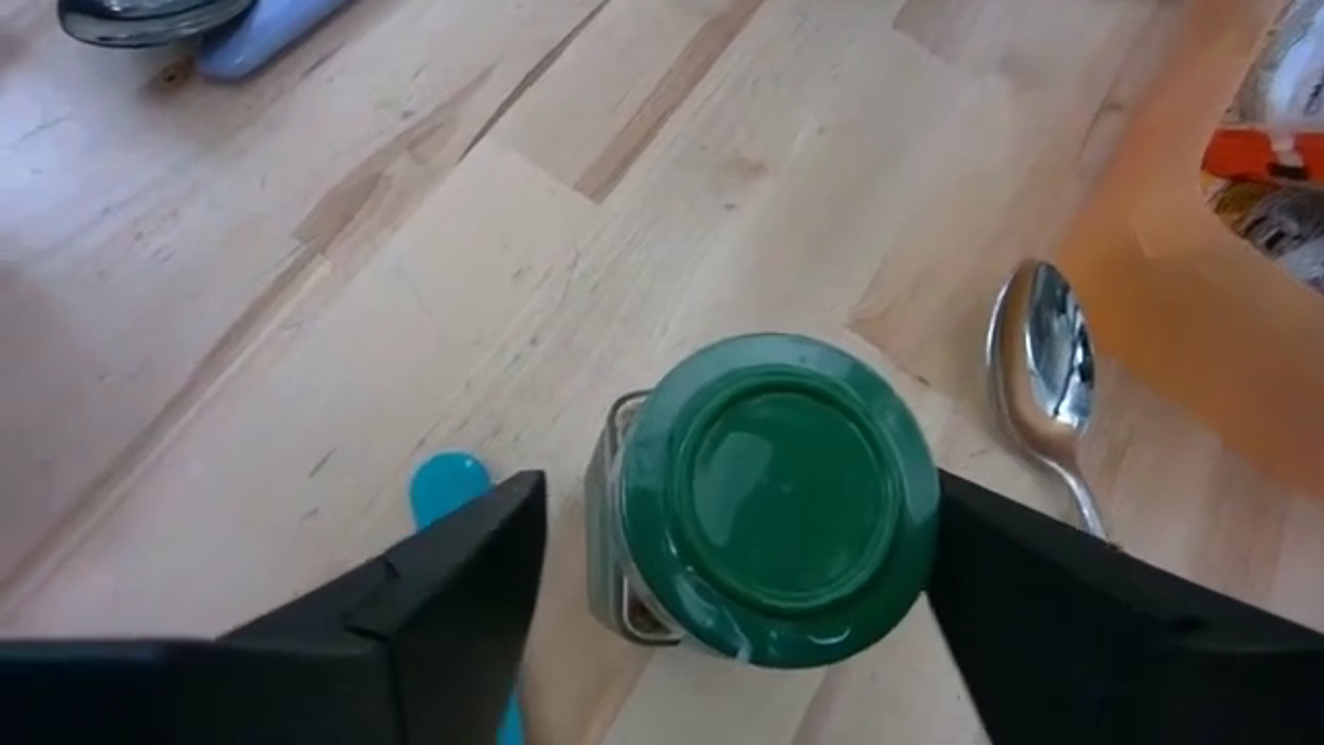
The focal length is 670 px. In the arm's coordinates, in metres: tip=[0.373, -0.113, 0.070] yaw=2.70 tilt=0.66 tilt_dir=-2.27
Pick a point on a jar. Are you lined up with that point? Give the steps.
Jar: at (760, 479)
Where the gripper would land if it went straight down: (730, 496)
Offset right in the image: about -0.001 m
Offset up in the image: about 0.000 m
Image right, in the arm's axes = (cos(yaw), sin(yaw)) = (cos(2.70), sin(2.70)) = (-0.904, 0.427)
Image up, in the arm's axes = (-sin(yaw), cos(yaw)) = (-0.427, -0.904)
Move = offset right * image right + offset up * image up = -0.001 * (-0.904, 0.427) + 0.000 * (-0.427, -0.904) = (0.001, 0.000) m
New position = tip + move = (0.373, -0.113) + (0.001, 0.000) = (0.374, -0.113) m
Length of the move = sqrt(0.001^2 + 0.000^2) = 0.001 m
Lined up (within 0.02 m)? 0.001 < 0.02, so yes
